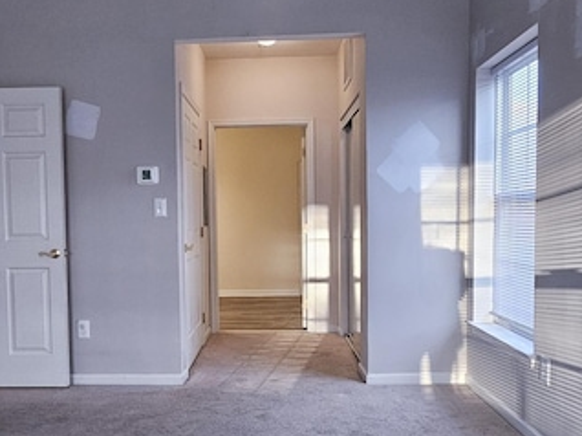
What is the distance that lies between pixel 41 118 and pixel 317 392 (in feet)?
8.27

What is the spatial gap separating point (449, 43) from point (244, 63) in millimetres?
2279

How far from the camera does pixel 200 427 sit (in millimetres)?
2970

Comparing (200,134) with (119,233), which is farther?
(200,134)

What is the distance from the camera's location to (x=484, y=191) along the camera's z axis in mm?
3617

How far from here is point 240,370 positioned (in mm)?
4103

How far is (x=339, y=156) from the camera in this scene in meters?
5.38

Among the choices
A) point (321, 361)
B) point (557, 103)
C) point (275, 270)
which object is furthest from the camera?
point (275, 270)

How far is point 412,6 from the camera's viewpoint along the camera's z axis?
3.73 m

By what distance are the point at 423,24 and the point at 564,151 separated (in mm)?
1515

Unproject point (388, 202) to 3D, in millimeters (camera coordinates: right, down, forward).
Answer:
(619, -94, 3716)

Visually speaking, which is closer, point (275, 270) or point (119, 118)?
point (119, 118)

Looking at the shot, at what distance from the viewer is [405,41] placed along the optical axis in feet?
12.2

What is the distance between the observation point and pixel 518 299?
3278 mm

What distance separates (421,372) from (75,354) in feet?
7.62

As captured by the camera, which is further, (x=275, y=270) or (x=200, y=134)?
(x=275, y=270)

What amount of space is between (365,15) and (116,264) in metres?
2.30

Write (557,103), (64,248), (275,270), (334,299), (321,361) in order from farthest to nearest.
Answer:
(275,270)
(334,299)
(321,361)
(64,248)
(557,103)

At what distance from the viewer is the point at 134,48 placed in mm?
3686

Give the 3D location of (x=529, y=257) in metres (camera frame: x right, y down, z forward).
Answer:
(1.27, 0.22, 3.13)

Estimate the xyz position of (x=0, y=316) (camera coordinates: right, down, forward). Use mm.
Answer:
(-1938, 654, 3575)

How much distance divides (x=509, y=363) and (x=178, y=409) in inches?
74.0

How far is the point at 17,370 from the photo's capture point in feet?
11.8
